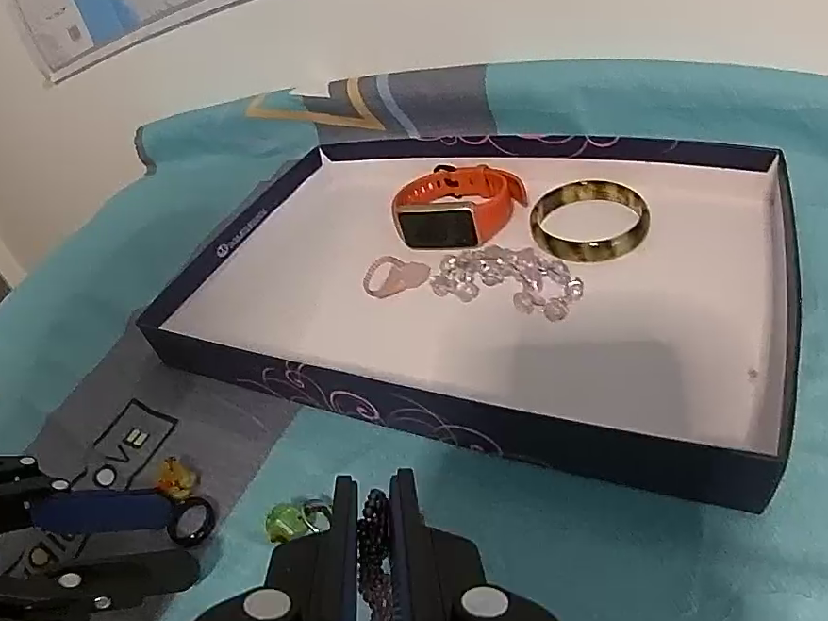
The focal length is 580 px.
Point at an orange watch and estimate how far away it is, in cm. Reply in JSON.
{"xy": [424, 223], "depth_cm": 28.9}
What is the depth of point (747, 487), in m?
0.141
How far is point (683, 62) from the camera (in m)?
0.292
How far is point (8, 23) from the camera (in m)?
0.611
